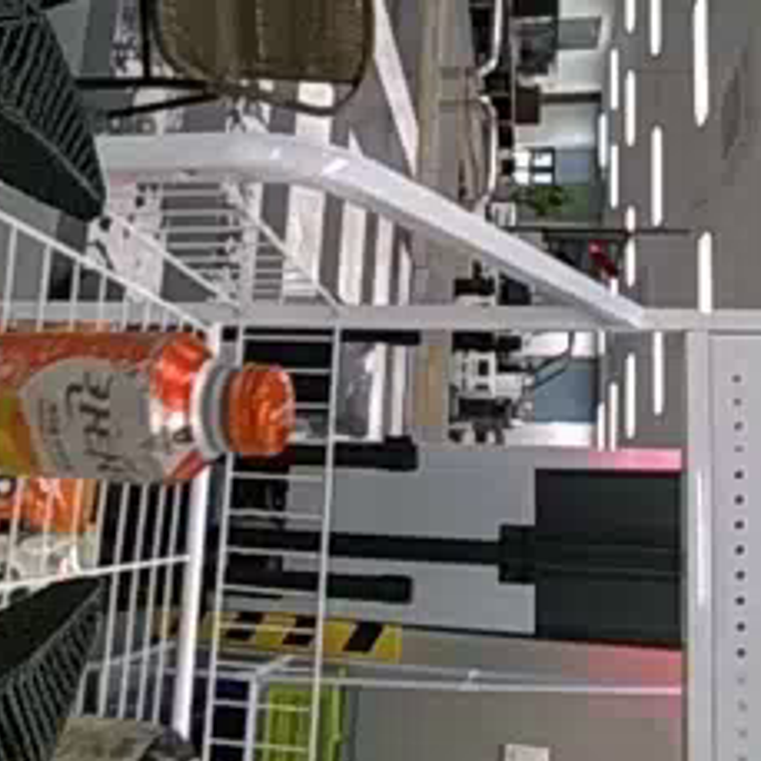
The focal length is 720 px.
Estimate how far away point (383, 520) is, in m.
2.12
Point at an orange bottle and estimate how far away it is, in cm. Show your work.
Location: (101, 407)
Edges: (129, 333), (129, 480)
Apparent size = 480 - 333 = 147 px
True size ≈ 6.0 cm
Distance from the camera = focal length · true size / apparent size = 720 · 6.0 / 147 = 29.4 cm
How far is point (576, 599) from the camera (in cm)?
139.8
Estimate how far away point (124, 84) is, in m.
1.49
